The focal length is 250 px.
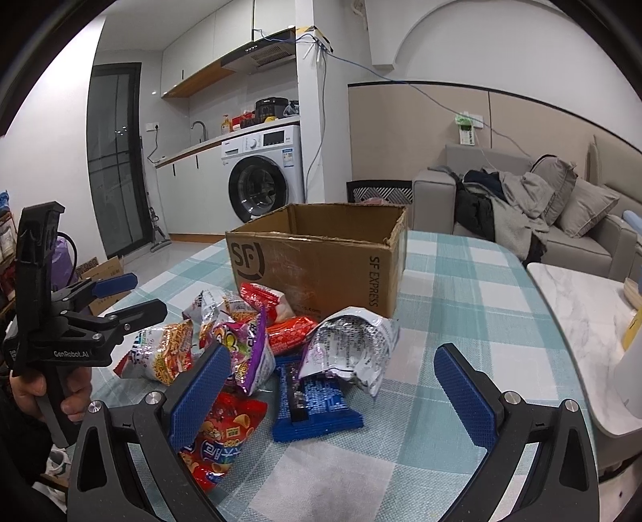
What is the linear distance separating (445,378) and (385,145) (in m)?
2.54

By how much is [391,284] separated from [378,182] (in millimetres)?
2335

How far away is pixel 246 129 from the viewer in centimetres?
164.8

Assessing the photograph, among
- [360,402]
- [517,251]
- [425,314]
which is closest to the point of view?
[360,402]

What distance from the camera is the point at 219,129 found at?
248.4cm

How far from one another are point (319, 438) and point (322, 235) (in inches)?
13.88

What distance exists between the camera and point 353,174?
2.46 metres

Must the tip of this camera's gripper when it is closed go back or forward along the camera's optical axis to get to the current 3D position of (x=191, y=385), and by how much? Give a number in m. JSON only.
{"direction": "back", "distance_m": 0.058}

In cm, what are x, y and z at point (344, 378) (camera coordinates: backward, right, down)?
(-18.6, 1.0, 8.1)

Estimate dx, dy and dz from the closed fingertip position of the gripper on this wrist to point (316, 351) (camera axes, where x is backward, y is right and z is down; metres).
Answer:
(-0.063, -0.014, 0.023)

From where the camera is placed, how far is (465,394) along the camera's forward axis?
0.240 feet

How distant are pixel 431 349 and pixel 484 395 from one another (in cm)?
21.0

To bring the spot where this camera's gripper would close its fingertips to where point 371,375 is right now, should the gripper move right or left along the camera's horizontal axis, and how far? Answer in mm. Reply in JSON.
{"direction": "right", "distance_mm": 28}

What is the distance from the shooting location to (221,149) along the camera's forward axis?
175.7 cm

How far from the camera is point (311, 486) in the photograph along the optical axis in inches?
5.31

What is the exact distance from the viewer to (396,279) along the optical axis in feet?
0.96

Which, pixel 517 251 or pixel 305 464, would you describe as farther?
pixel 517 251

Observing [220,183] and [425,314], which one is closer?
[425,314]

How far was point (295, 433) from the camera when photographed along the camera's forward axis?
6.74 inches

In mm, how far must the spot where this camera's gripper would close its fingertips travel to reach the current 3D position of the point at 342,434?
108

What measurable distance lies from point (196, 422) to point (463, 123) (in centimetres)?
251.1

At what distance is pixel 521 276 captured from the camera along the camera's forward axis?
39.0 cm

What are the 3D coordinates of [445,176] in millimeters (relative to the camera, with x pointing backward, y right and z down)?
(-1370, 727, -653)

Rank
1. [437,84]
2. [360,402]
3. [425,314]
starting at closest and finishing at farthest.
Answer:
[360,402] < [425,314] < [437,84]

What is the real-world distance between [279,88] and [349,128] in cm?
92.6

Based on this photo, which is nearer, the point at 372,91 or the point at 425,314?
the point at 425,314

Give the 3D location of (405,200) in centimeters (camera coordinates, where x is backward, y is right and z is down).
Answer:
(-227.4, 72.4, -76.0)
